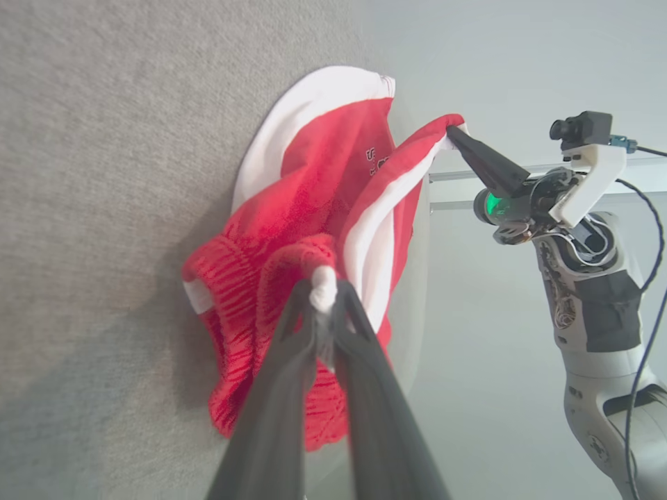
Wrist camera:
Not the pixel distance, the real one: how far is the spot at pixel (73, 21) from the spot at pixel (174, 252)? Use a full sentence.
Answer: Measured point to point, the spot at pixel (73, 21) and the spot at pixel (174, 252) are 7.7 cm apart.
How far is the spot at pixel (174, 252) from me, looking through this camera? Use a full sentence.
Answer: Along the camera's viewing axis, the spot at pixel (174, 252) is 13.1 cm out.
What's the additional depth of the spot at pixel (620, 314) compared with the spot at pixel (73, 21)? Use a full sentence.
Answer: The range offset of the spot at pixel (620, 314) beyond the spot at pixel (73, 21) is 25.2 cm.
